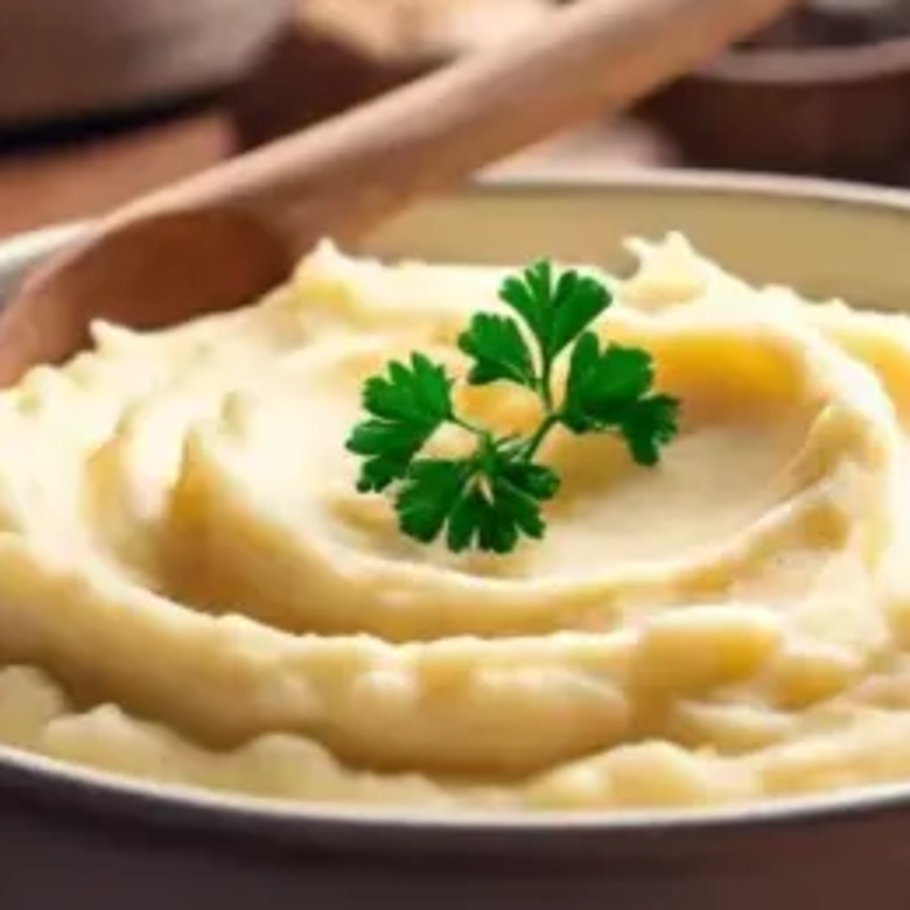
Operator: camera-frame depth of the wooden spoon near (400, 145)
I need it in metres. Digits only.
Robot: 0.925
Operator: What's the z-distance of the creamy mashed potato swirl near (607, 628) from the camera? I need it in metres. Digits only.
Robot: 0.780
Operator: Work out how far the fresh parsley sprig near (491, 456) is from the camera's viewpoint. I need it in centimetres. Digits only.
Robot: 80.0
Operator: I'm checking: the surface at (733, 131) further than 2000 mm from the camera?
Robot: No.
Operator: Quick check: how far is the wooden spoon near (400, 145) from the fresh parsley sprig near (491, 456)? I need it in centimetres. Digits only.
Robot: 13.4
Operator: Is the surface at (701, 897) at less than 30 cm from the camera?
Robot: No.
